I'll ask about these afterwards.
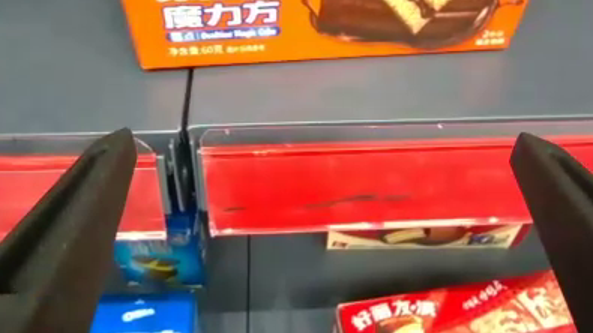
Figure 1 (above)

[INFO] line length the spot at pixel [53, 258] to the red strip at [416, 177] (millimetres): 162
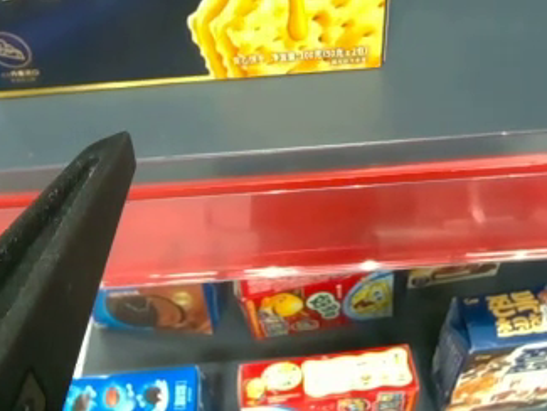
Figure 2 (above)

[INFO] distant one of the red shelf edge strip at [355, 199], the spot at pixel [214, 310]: spot at pixel [214, 310]
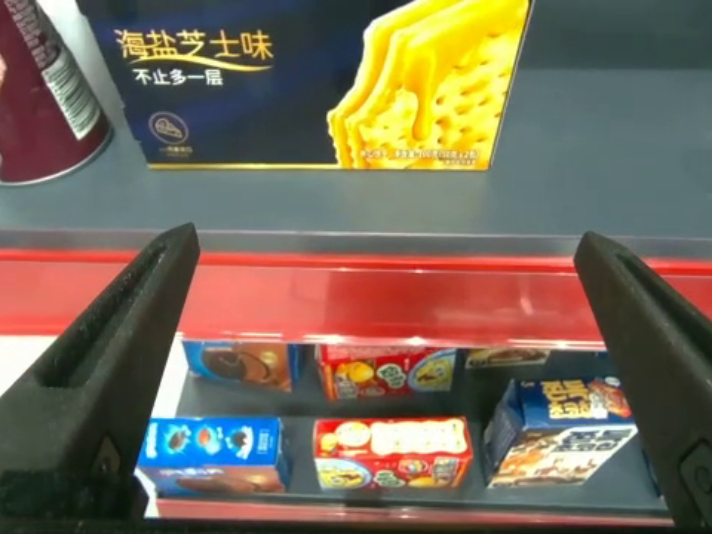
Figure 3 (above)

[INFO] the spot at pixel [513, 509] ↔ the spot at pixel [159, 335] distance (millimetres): 516
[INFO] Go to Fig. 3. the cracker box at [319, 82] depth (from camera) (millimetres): 196
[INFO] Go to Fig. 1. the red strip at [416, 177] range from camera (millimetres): 214
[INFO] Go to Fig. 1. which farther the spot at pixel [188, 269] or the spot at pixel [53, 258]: spot at pixel [188, 269]
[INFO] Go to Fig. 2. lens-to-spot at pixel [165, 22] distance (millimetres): 205
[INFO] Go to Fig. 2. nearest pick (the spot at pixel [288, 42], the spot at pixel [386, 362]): spot at pixel [288, 42]
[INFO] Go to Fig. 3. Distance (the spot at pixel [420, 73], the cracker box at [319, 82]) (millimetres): 40
